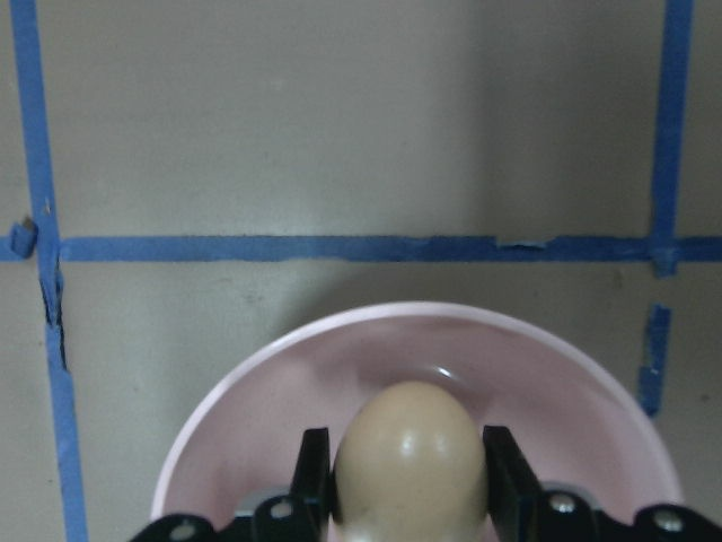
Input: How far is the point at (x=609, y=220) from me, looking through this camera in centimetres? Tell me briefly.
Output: Seen from the camera, the point at (x=609, y=220) lies at a depth of 19.7 centimeters.
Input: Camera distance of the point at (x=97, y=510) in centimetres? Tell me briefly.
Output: The point at (x=97, y=510) is at a depth of 22.2 centimeters.
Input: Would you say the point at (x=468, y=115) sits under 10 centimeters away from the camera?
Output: No
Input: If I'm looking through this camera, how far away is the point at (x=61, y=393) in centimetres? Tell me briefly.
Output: The depth of the point at (x=61, y=393) is 21.4 centimeters.
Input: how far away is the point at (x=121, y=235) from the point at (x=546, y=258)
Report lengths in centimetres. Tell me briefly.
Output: Between the point at (x=546, y=258) and the point at (x=121, y=235), the distance is 16.5 centimeters.
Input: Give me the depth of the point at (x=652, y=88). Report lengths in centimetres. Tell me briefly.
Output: From the lens, the point at (x=652, y=88) is about 18.9 centimeters away.
